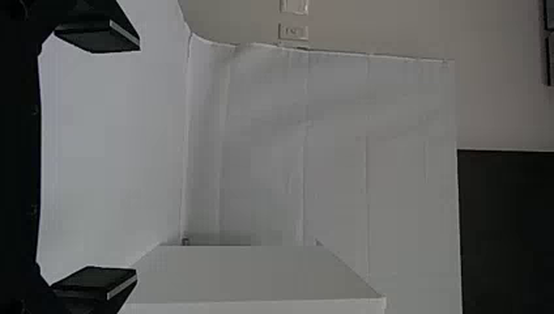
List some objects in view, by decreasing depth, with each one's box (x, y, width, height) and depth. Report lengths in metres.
1. white wall outlet: [280, 24, 28, 17]; 1.160 m
2. black panel: [459, 150, 95, 164]; 1.129 m
3. white fabric backdrop: [182, 35, 279, 279]; 1.007 m
4. white box: [122, 246, 265, 68]; 0.449 m

